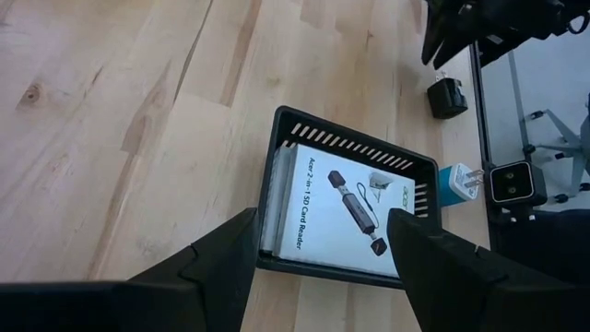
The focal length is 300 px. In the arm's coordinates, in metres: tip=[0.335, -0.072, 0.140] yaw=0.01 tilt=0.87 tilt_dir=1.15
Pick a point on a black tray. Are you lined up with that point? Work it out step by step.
Black tray: at (298, 127)
Where the gripper would land if it went straight down: (234, 260)
Offset right in the image ≈ 0.033 m
Offset up in the image ≈ 0.099 m
Image right, in the arm's axes = (cos(yaw), sin(yaw)) = (cos(0.01), sin(0.01)) = (1.000, 0.010)
Image up, in the arm's axes = (-sin(yaw), cos(yaw)) = (-0.010, 1.000)
Move = offset right * image right + offset up * image up = 0.033 * (1.000, 0.010) + 0.099 * (-0.010, 1.000) = (0.032, 0.099) m
Target = tip + move = (0.335, -0.072) + (0.032, 0.099) = (0.367, 0.027) m
Distance to move = sqrt(0.032^2 + 0.099^2) = 0.104 m
Lined up (within 0.02 m)? 0.104 >= 0.02, so no
